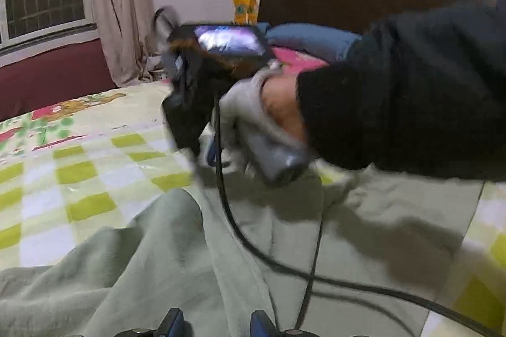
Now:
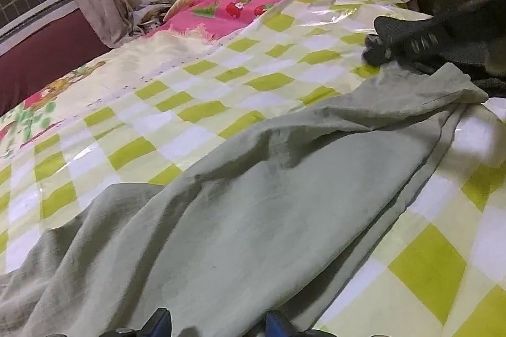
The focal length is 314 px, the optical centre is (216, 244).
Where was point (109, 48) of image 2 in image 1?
[117, 86]
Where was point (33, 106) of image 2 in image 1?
[44, 118]
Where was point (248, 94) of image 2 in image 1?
hidden
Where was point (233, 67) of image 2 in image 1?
hidden
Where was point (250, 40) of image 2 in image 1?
hidden
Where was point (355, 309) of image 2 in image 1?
out of view
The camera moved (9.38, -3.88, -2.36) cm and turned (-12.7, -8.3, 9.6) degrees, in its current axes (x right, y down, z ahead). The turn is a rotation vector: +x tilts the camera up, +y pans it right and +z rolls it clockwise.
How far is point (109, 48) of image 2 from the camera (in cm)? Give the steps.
Match in image 1: (117, 86)
Lens distortion: too large to triangulate
Depth ≈ 167.9 cm
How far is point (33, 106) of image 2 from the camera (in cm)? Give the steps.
Match in image 1: (44, 118)
Lens distortion: too large to triangulate
Depth ≈ 78.6 cm
